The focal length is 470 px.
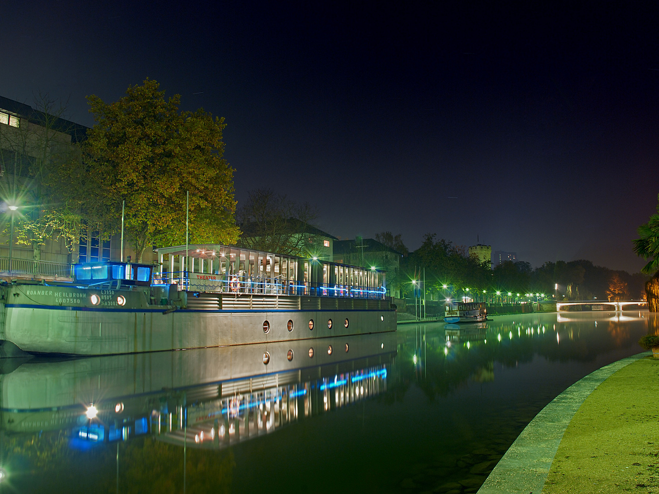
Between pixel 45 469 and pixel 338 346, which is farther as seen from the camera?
pixel 338 346

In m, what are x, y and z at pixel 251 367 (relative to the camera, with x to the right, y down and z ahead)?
(-2.65, 4.12, 16.06)

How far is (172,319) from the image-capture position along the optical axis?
21656mm

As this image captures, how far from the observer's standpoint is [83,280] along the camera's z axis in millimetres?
21426

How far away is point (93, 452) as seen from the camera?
677 cm

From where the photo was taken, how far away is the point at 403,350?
23337 mm

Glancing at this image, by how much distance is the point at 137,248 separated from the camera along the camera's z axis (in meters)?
33.5

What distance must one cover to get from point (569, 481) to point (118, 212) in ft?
106

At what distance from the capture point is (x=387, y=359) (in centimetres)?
1912

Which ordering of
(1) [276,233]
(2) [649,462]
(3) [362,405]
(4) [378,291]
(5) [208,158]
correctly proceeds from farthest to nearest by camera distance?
(1) [276,233] → (4) [378,291] → (5) [208,158] → (3) [362,405] → (2) [649,462]

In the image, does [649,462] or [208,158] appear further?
[208,158]

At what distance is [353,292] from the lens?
3836 cm

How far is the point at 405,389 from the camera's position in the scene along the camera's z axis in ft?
40.2

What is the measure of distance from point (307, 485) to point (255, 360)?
12.9 metres

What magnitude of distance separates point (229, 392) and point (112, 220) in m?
25.2

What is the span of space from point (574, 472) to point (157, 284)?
21.8 meters

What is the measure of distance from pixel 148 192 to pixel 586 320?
240 feet

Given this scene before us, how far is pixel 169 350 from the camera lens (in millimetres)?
21437

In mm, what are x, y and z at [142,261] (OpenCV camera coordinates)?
(-17032, 1313, 42670)

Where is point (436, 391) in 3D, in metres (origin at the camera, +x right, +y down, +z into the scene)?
(2.71, 3.67, 11.94)

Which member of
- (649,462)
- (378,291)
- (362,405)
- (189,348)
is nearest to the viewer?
(649,462)

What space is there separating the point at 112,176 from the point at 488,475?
31152mm
